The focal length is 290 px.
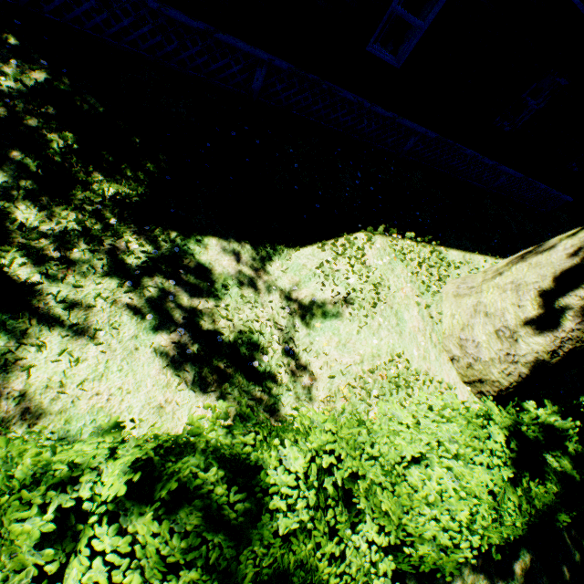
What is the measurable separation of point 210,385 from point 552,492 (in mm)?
4253

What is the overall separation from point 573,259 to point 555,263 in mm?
226

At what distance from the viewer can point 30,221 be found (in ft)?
11.9

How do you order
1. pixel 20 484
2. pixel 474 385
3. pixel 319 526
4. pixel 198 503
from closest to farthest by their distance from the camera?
pixel 20 484 < pixel 198 503 < pixel 319 526 < pixel 474 385

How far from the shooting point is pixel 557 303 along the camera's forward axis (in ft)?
14.5

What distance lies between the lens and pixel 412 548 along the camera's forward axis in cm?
247

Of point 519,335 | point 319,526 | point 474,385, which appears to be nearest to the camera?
point 319,526

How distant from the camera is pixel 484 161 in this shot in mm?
10062

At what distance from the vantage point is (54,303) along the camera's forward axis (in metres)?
3.34

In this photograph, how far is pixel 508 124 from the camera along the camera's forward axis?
14898 millimetres

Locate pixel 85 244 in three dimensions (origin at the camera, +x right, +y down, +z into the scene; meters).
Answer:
(-2.68, -0.62, 3.79)

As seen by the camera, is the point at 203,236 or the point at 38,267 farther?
the point at 203,236

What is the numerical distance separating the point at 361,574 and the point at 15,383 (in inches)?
137

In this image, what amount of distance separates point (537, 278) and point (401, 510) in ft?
14.5

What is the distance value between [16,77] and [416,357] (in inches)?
302

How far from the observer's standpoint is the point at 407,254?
6.18 m

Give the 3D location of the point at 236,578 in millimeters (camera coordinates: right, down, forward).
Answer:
(-304, 1581, 1608)

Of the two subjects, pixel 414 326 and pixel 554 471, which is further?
pixel 414 326

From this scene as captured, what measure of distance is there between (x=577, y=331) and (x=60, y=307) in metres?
6.89

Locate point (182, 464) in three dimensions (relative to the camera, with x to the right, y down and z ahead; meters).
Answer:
(-0.68, 1.06, 1.80)

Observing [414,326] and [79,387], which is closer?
[79,387]

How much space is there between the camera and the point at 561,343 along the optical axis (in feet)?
14.3

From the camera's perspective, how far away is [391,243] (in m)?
6.14
